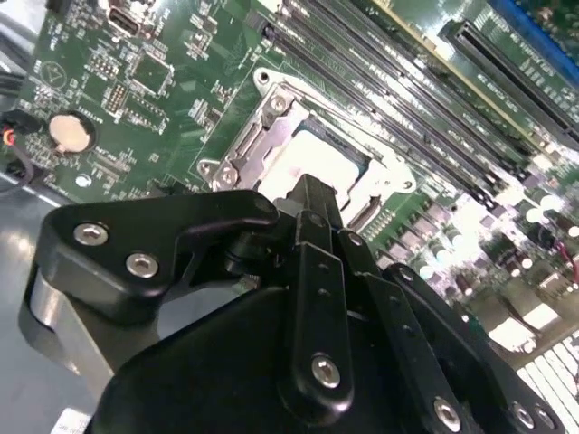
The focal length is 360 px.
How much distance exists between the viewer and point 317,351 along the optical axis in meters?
0.07

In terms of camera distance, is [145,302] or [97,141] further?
[97,141]

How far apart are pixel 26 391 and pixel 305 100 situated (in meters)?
0.16

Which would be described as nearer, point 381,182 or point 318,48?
point 318,48

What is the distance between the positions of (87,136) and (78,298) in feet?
0.47

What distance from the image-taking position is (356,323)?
0.09 metres

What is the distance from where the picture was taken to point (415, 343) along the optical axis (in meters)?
0.08

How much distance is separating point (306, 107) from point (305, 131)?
0.01 meters

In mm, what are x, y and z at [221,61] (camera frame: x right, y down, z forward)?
(-32, -73, 170)

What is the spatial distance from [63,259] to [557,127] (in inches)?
8.16

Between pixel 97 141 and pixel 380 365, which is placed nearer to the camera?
pixel 380 365

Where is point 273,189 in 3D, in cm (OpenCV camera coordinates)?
(-0.8, -1.4, 19.1)

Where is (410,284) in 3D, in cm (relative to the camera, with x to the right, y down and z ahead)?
(3.9, 2.2, 11.3)

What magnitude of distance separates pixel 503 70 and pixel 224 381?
17.7 centimetres

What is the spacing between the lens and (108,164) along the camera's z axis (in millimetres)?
194

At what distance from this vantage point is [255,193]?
0.378 ft

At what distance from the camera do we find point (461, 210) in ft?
0.67

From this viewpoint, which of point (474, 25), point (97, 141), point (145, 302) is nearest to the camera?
point (145, 302)

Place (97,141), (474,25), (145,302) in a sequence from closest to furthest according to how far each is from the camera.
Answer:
1. (145,302)
2. (474,25)
3. (97,141)

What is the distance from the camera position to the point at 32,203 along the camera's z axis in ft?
0.62

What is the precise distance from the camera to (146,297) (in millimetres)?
66

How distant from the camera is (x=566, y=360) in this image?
0.627ft

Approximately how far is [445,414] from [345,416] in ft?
0.06
